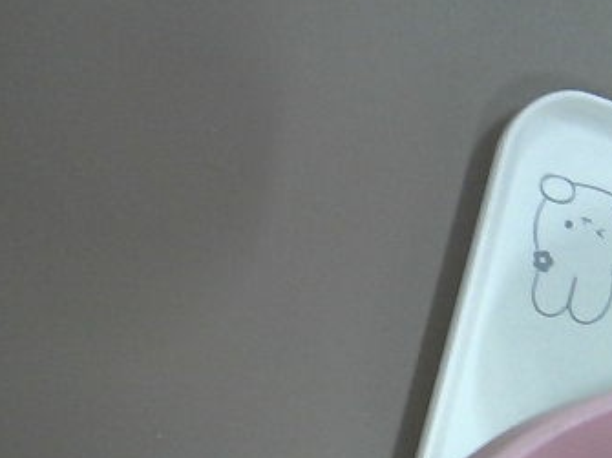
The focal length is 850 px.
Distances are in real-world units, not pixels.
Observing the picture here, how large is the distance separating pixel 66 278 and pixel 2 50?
0.088m

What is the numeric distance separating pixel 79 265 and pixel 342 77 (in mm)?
132

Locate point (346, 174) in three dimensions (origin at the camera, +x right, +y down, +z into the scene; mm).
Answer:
(17, -23, 359)

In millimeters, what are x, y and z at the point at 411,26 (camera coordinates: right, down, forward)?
(45, -85, 368)

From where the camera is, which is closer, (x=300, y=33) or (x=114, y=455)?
(x=114, y=455)

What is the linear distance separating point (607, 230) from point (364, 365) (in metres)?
0.132

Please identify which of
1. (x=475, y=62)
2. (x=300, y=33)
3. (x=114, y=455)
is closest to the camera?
(x=114, y=455)

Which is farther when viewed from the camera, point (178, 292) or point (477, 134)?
point (477, 134)

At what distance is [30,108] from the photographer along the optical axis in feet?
1.057

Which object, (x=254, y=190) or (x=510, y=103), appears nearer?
(x=254, y=190)

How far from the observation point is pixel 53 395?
1.062 feet

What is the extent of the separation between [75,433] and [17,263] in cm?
7.0

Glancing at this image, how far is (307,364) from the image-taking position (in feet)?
1.160

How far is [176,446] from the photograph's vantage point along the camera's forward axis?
33.7 cm

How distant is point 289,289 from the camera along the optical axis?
35.1 cm

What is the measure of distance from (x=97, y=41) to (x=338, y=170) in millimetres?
108

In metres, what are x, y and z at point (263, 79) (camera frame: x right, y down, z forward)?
(-0.017, -0.060, 0.349)

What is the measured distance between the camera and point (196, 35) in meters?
0.341

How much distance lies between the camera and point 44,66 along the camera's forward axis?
12.75 inches

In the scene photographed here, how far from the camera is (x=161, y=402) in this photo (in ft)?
1.101

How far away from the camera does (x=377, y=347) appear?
14.28 inches

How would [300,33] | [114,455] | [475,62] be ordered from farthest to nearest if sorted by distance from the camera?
[475,62]
[300,33]
[114,455]

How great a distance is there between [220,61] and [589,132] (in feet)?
0.561
